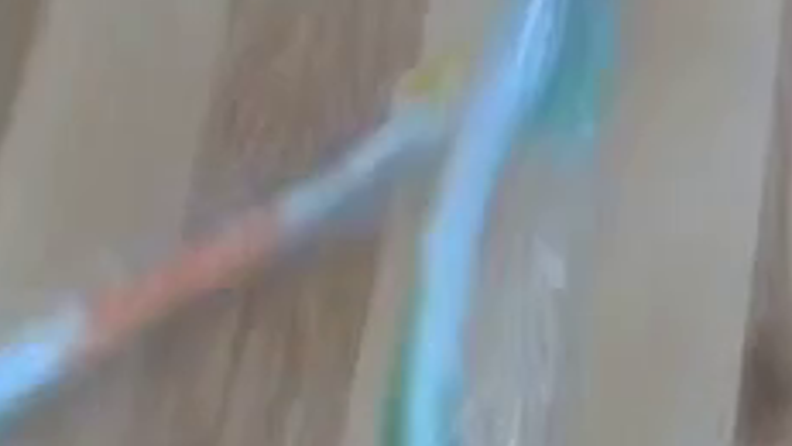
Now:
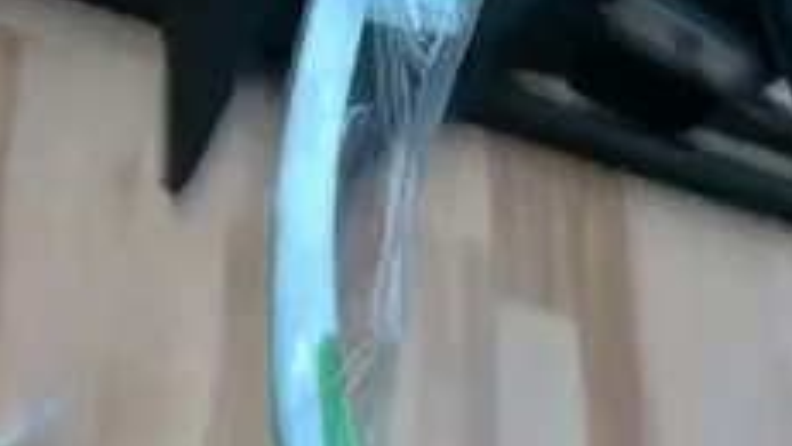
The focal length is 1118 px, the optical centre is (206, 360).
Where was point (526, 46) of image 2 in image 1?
moved
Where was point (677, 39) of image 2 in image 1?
out of view
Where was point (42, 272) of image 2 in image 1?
out of view
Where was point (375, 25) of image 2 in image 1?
moved
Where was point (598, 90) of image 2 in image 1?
out of view
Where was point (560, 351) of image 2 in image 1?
out of view
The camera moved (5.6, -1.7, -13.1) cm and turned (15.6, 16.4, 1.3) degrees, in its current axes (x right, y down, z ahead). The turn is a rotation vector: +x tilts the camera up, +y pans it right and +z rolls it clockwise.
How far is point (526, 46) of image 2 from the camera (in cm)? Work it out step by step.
In image 1: it moved, so can't triangulate
Depth ~ 20.2 cm
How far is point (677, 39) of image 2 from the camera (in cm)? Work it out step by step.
In image 1: out of view, so can't triangulate
Depth ~ 22.0 cm
